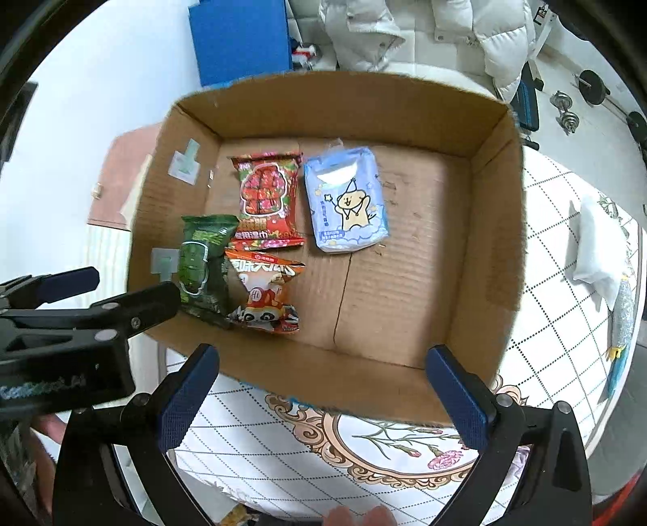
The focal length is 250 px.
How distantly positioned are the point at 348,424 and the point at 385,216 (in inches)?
9.79

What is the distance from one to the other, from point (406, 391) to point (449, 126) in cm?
23.9

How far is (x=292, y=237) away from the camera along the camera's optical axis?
250 millimetres

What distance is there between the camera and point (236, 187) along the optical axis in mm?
289

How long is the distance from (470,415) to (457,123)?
221mm

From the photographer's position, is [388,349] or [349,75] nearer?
[349,75]

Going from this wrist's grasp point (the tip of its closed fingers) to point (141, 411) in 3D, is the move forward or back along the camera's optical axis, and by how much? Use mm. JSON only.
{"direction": "back", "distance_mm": 77}

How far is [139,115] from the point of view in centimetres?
42.0

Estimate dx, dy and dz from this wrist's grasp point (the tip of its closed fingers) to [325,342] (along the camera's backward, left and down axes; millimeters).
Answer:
(-138, -3, 40)

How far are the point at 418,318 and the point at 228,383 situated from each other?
10.24 inches

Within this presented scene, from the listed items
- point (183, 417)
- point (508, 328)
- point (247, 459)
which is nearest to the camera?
point (183, 417)

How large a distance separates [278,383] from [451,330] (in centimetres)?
18.0

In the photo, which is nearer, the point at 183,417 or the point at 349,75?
the point at 183,417

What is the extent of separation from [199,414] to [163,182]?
345 mm

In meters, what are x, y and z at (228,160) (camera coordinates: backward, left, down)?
(-0.291, 0.124, -0.150)

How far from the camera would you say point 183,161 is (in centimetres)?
24.0

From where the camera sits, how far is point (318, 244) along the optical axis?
0.24 meters

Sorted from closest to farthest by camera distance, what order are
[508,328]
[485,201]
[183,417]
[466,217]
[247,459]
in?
[183,417] < [508,328] < [485,201] < [466,217] < [247,459]

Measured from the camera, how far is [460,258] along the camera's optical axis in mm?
231

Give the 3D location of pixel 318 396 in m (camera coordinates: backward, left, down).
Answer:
(-0.167, 0.002, 0.090)

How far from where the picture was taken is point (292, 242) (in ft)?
0.81

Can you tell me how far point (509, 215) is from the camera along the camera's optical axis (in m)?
0.14

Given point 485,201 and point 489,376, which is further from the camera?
point 485,201

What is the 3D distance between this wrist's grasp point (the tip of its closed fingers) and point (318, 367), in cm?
10.1

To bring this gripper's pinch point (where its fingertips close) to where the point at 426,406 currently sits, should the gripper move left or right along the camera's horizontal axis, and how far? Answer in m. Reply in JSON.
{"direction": "right", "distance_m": 0.081}

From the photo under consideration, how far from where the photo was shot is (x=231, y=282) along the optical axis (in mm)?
287

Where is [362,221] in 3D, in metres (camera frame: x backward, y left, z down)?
(-0.235, -0.039, -0.050)
